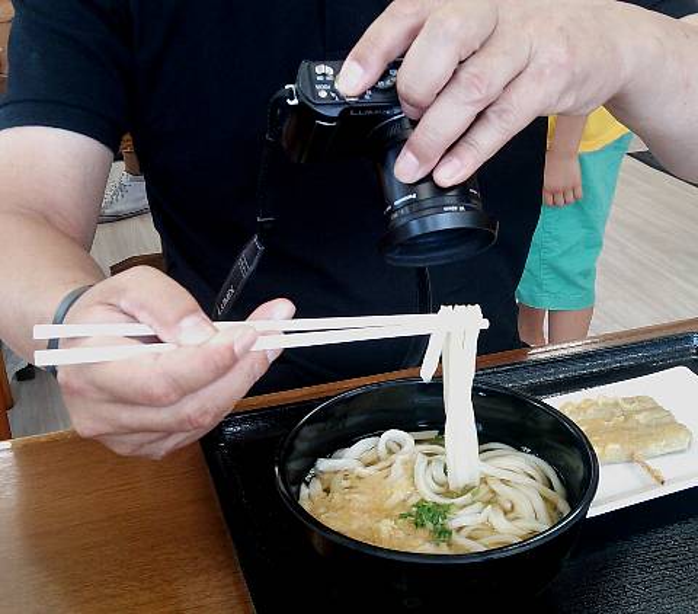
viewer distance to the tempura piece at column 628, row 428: 70.0 cm.
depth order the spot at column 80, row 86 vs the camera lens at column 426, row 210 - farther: The spot at column 80, row 86.
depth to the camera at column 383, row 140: 62.9 cm.
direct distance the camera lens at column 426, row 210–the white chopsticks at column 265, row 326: 10.0 cm.
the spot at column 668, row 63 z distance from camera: 72.5 cm.
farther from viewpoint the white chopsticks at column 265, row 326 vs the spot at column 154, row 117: The spot at column 154, row 117.
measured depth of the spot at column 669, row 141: 79.4 cm.
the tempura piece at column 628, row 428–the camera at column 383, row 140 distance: 21.6 cm.
